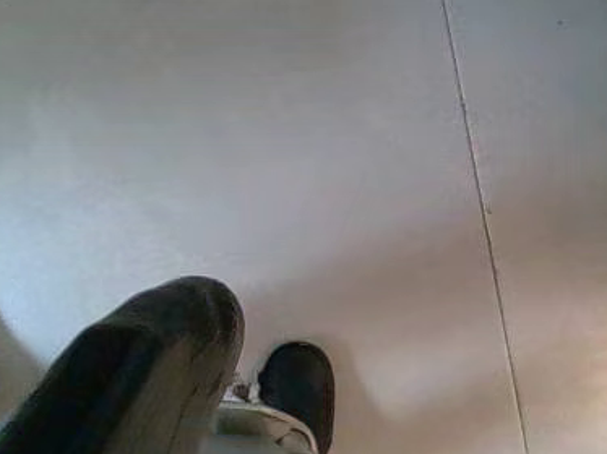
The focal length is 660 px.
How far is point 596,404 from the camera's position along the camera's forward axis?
23.54 inches

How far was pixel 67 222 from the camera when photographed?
63.9 centimetres

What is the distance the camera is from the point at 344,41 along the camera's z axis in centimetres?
62.8

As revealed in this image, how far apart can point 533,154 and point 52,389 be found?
1.964ft

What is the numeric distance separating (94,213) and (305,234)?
0.647 ft

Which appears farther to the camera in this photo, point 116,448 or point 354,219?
point 354,219

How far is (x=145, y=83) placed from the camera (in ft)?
2.086

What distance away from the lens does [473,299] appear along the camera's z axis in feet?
2.005

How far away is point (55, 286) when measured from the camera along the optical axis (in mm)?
638

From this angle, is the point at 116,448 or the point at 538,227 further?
the point at 538,227

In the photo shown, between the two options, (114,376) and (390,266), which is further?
(390,266)

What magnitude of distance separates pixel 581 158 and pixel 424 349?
0.240m

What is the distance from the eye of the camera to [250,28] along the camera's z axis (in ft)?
2.073

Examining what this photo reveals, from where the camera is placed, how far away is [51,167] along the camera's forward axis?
25.26 inches

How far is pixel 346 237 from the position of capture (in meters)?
0.623

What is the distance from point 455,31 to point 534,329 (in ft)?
0.983

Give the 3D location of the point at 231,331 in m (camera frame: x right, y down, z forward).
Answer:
(-0.011, 0.017, 0.105)

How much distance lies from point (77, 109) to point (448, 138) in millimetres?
351

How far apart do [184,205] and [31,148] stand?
151 millimetres

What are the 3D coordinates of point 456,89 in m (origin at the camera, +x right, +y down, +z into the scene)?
(0.149, -0.133, 0.620)

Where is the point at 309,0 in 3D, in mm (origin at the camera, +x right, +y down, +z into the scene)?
(7, -216, 631)
